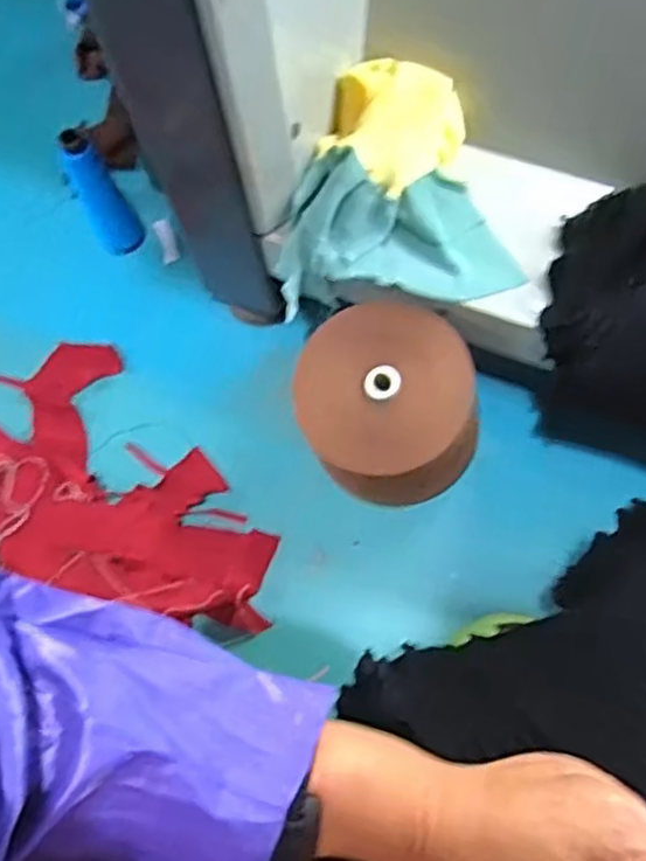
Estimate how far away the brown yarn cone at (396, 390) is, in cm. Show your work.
Edge pixels: (385, 298), (385, 505)
Physical span: about 20.8 cm
Span in the image = 505 - 298 = 207 px
Focal length: about 730 px
Depth = focal length * physical span / span in the image = 730 * 20.8 / 207 = 73.4 cm
